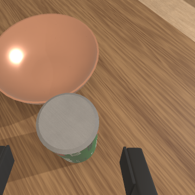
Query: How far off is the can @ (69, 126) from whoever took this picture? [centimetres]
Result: 16.8 cm
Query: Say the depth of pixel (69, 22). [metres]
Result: 0.327 m
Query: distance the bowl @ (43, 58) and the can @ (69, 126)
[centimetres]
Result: 22.7 cm
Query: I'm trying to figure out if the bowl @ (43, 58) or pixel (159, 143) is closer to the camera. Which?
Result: Pixel (159, 143)
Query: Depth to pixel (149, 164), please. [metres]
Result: 0.272 m
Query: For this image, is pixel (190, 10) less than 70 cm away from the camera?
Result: No
